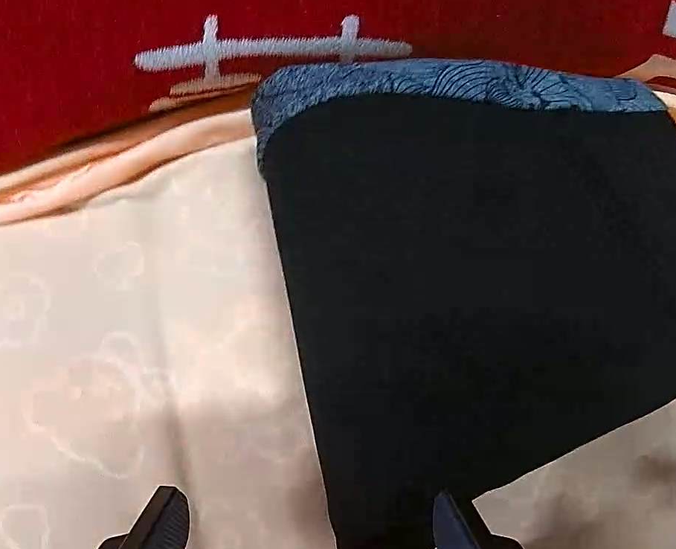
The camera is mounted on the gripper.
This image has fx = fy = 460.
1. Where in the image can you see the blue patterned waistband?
column 456, row 82
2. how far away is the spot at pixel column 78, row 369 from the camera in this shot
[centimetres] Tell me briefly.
Approximately 20.9 centimetres.
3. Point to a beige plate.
There isn't a beige plate in this view.
